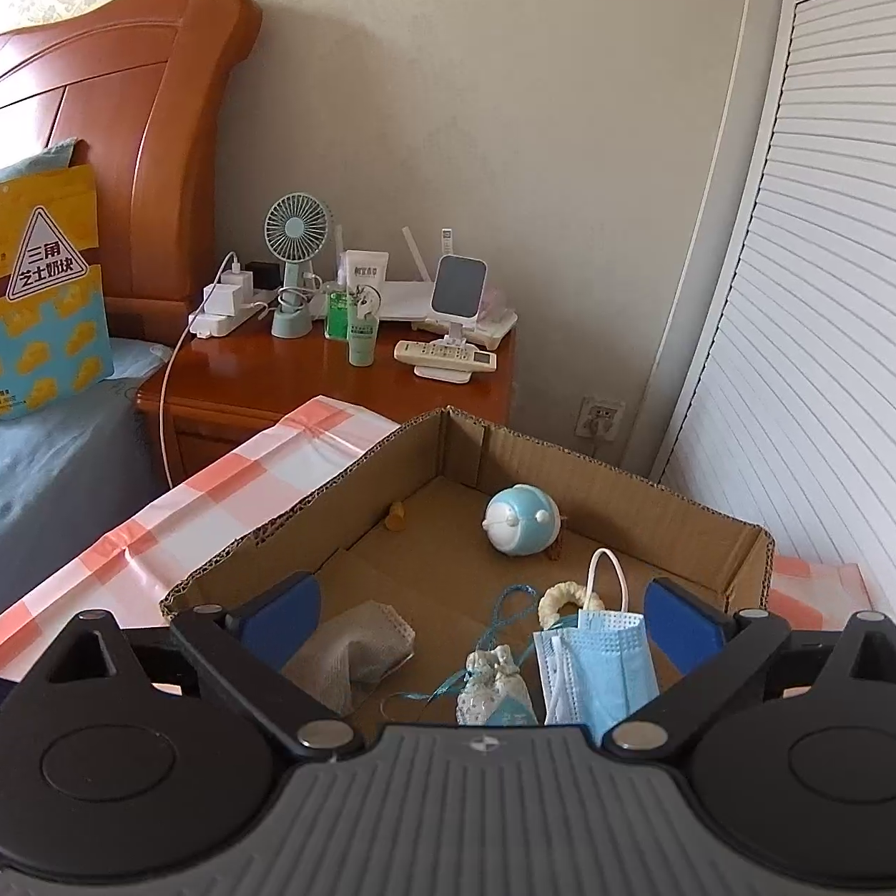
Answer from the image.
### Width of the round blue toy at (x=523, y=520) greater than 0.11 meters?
no

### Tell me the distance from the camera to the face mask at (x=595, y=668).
0.215 meters

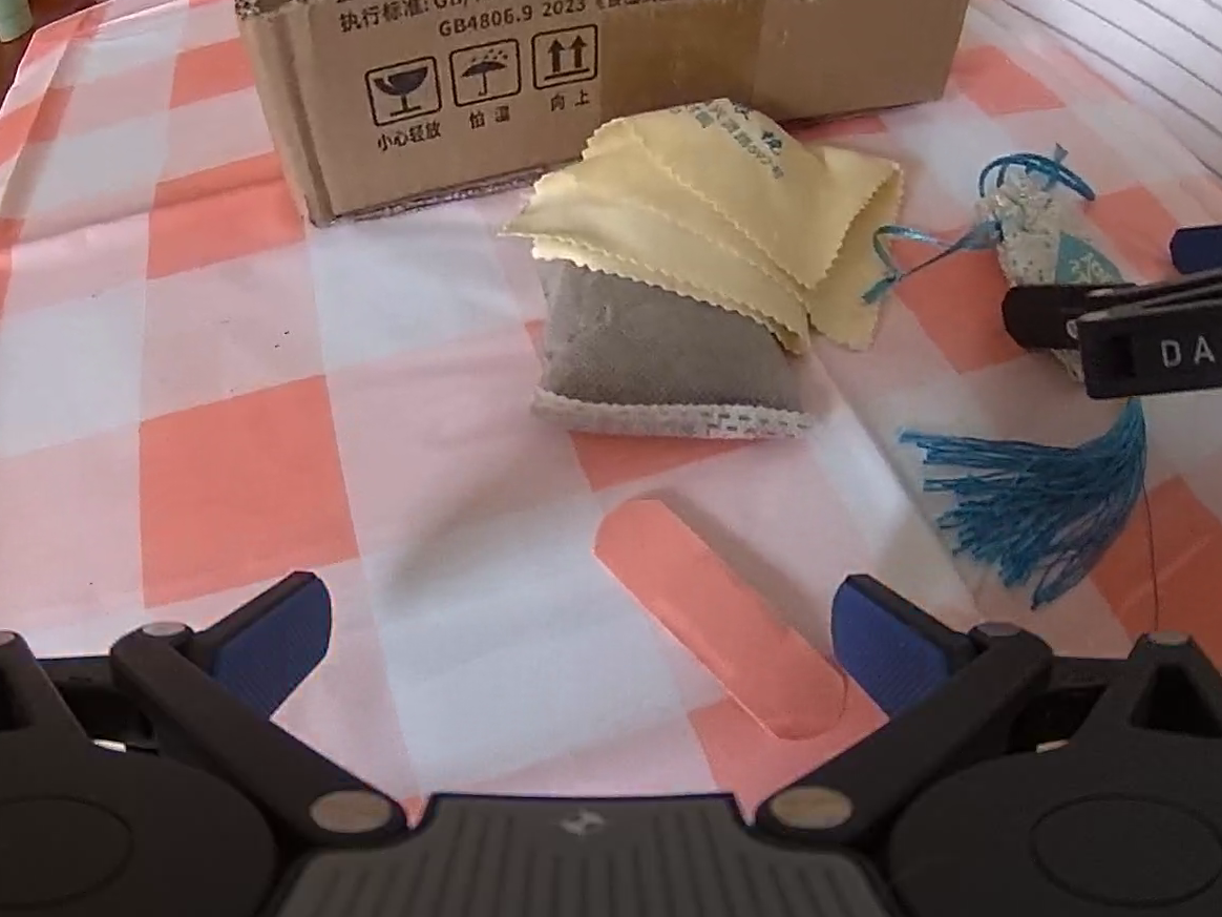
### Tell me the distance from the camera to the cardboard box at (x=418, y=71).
0.200 meters

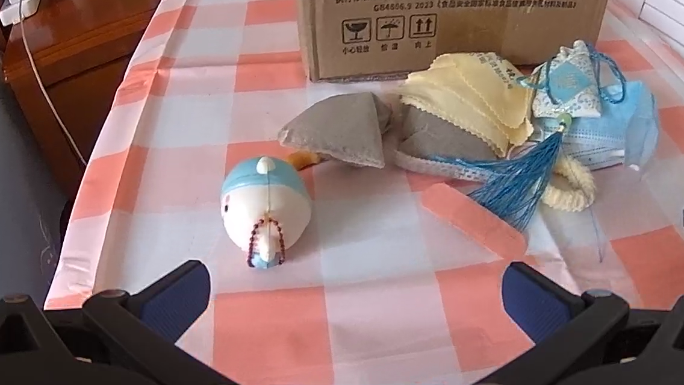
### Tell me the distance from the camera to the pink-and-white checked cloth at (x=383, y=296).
0.207 meters

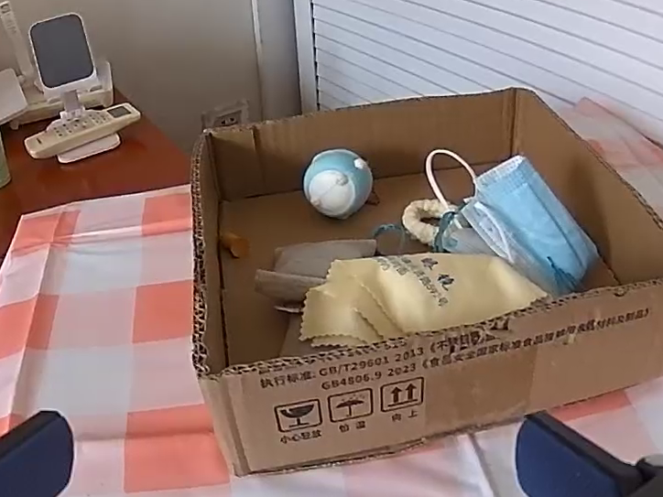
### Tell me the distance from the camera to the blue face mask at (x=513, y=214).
0.364 meters

